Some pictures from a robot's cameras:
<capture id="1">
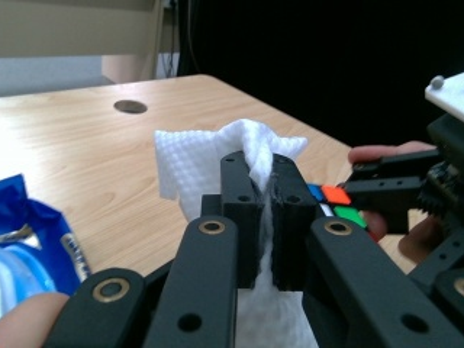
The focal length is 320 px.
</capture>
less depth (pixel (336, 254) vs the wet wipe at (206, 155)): pixel (336, 254)
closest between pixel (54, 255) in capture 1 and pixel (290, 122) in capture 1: pixel (54, 255) in capture 1
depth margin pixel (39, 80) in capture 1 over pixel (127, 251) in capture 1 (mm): 1697
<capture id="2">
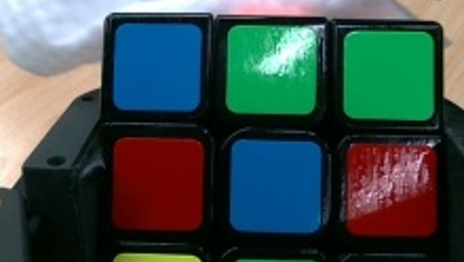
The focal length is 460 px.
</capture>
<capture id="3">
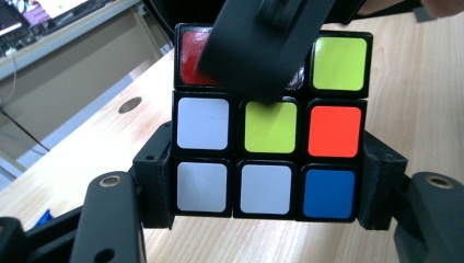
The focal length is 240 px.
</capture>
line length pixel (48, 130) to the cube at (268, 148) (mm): 1649
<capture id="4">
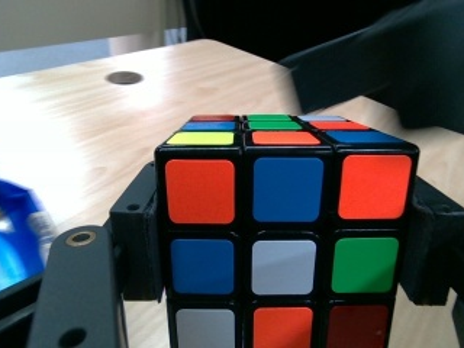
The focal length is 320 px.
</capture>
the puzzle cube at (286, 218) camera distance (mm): 75
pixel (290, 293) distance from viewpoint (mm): 80
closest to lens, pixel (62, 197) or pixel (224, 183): pixel (224, 183)
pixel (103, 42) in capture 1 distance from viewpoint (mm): 1617
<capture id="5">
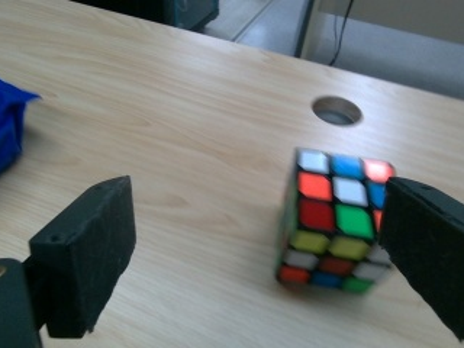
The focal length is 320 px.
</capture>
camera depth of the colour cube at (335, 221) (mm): 152
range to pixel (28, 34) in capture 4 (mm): 1355
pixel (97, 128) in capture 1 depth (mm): 399
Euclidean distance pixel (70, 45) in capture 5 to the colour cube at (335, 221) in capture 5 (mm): 355
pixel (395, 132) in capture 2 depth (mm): 85
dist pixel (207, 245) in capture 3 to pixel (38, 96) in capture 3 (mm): 1526
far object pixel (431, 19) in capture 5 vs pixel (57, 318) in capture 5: pixel (431, 19) in capture 5
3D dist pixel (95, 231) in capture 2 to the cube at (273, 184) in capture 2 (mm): 33
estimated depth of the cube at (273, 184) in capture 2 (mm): 85
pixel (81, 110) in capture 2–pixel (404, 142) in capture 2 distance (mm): 62
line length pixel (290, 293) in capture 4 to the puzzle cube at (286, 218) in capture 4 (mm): 20
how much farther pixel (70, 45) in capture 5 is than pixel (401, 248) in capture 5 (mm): 273
